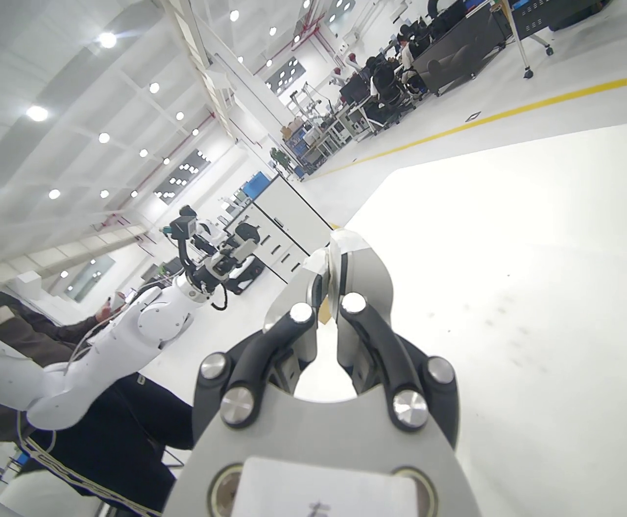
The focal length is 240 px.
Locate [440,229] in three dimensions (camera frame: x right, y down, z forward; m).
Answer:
(0.193, -0.025, 0.363)

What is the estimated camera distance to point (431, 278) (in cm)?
31.2

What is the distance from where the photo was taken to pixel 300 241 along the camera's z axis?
2.212 meters

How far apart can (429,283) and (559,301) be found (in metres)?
0.132

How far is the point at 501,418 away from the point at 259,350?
0.212 m

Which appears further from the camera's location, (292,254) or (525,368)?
(292,254)

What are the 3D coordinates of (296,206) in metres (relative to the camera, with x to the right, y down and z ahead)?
(-0.184, -0.362, 2.183)

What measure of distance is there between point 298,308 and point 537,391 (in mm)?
208

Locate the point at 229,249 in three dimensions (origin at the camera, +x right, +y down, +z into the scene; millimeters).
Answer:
(-171, 8, 458)

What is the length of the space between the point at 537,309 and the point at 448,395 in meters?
0.211

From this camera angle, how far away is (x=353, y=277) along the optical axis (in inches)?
3.94

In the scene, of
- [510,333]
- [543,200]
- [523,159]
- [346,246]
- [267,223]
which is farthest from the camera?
[267,223]

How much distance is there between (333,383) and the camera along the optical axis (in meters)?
0.319

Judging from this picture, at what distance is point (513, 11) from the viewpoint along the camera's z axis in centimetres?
155.3

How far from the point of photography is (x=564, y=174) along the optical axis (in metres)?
0.261

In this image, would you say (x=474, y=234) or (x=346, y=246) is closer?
(x=346, y=246)

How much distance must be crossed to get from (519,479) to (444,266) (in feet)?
0.719

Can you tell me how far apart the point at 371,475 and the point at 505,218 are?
33.9 cm

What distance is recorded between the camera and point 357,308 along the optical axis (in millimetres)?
85

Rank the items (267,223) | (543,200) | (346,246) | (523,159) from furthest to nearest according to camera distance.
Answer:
(267,223) > (523,159) > (543,200) > (346,246)

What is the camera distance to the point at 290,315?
8.4 cm

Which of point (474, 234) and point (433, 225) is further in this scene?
point (433, 225)

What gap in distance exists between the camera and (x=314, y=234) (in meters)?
2.242
